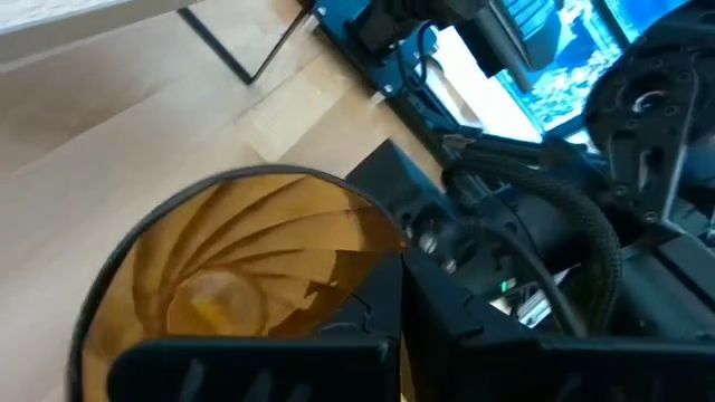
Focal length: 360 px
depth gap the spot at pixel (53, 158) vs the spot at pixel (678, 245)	0.045 meters
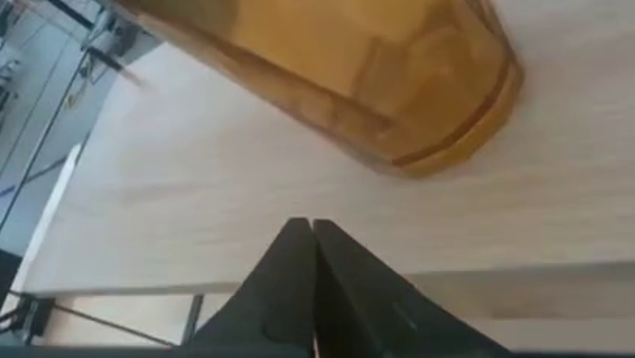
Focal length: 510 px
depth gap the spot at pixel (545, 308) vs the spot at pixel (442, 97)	0.128 meters
